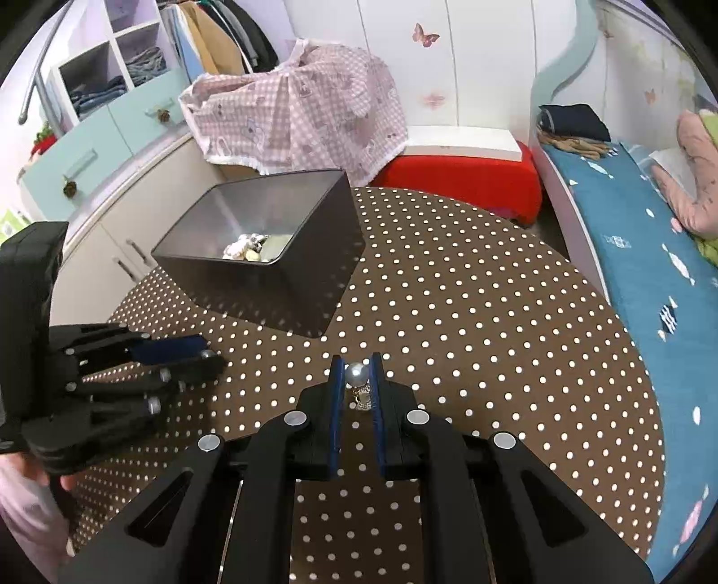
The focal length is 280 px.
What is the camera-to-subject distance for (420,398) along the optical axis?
0.466 ft

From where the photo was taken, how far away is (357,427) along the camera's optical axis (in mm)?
140

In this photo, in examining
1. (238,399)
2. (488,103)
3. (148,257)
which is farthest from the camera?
(488,103)

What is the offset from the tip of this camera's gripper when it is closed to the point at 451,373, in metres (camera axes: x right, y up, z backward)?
(0.054, -0.005, -0.017)

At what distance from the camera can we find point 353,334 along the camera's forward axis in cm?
17.8

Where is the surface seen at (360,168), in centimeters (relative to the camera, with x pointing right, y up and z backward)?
(2.4, 47.3, -93.3)

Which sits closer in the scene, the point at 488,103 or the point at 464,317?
the point at 464,317

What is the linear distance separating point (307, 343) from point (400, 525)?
0.414ft

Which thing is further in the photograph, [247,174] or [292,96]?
[247,174]

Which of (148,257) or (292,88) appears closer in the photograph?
(292,88)

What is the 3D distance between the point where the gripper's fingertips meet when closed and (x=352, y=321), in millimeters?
58

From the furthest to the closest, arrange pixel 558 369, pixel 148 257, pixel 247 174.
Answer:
1. pixel 247 174
2. pixel 148 257
3. pixel 558 369

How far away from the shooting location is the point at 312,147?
688 mm

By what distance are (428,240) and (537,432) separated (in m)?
0.16

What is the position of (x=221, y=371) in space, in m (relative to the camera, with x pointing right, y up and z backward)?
(-0.096, -0.053, -0.180)

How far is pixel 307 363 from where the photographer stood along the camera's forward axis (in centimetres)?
17.1

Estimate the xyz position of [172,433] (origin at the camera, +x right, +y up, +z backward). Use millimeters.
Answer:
(-134, -100, -155)

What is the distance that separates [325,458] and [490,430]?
0.10 meters

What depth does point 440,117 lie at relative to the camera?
1153mm

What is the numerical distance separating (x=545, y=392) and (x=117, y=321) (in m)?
0.43

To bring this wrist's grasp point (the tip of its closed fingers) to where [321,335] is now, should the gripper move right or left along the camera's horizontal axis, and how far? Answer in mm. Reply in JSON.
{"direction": "left", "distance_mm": 22}

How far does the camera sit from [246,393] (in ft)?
0.55

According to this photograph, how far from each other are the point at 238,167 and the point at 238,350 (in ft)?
3.05

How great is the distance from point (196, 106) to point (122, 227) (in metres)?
0.51

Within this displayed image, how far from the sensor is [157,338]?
0.22 metres

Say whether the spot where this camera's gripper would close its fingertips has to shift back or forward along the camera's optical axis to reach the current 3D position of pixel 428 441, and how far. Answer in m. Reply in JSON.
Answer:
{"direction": "back", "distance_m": 0.066}

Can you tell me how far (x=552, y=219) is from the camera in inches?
45.29
